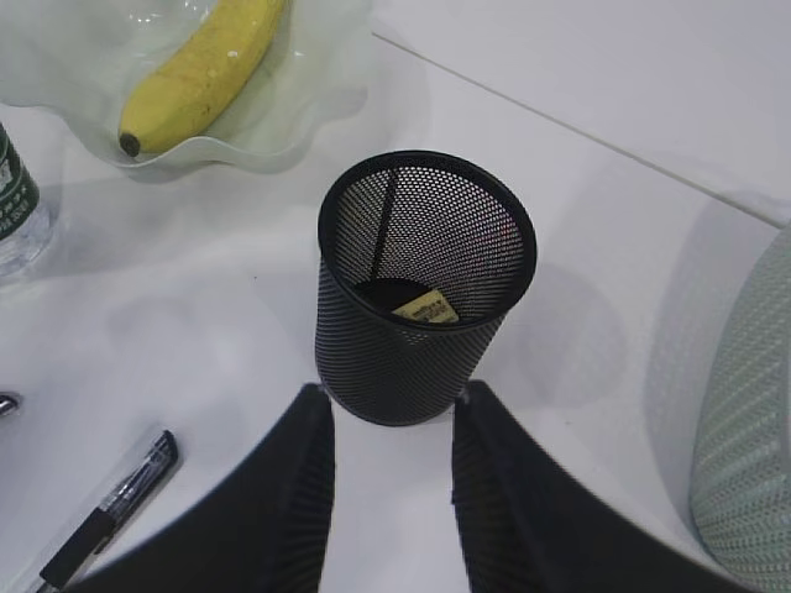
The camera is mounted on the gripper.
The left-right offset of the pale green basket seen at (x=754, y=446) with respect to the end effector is 5.4 in to the right.
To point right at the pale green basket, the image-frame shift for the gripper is down.
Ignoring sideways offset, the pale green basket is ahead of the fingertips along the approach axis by 3.2 in.
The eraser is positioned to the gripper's right.
